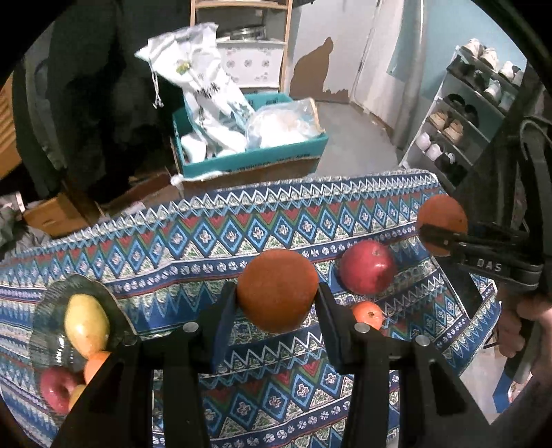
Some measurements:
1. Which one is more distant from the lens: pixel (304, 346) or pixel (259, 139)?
Pixel (259, 139)
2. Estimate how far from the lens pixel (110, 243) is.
23.7 cm
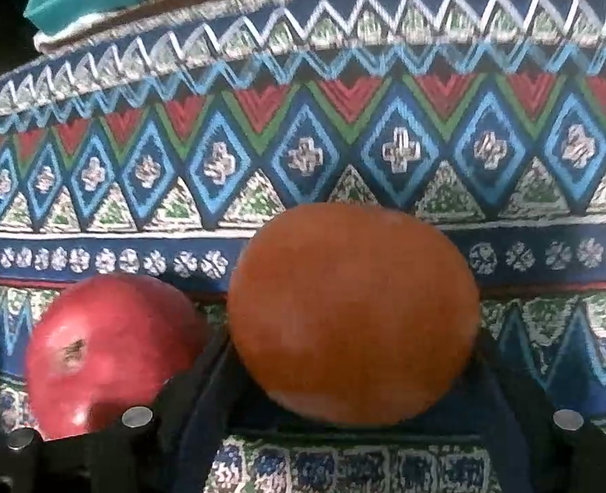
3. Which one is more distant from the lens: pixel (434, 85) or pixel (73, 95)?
Pixel (73, 95)
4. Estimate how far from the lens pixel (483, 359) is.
9.6 cm
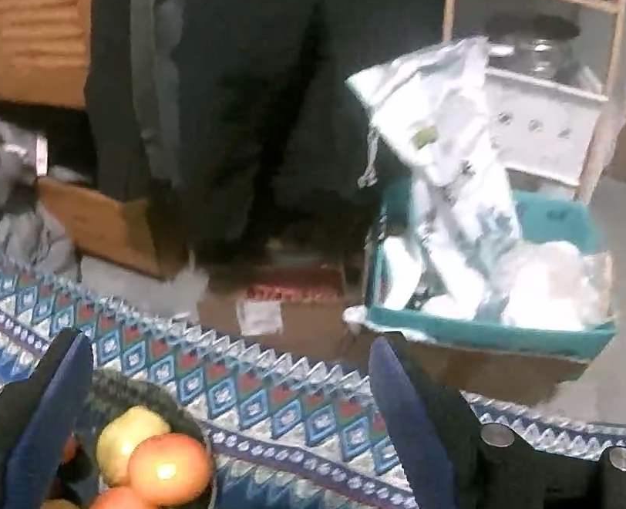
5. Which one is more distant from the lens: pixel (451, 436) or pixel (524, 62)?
Pixel (524, 62)
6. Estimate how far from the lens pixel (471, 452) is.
7.8 cm
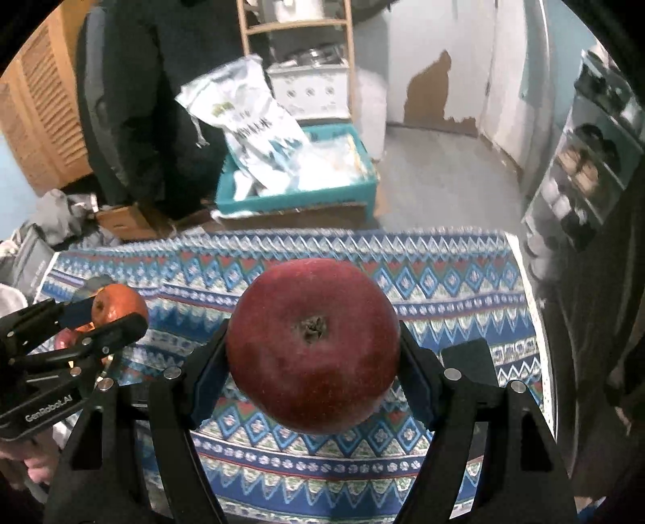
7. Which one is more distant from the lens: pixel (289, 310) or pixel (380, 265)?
Pixel (380, 265)
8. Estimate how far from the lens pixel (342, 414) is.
7.8 cm
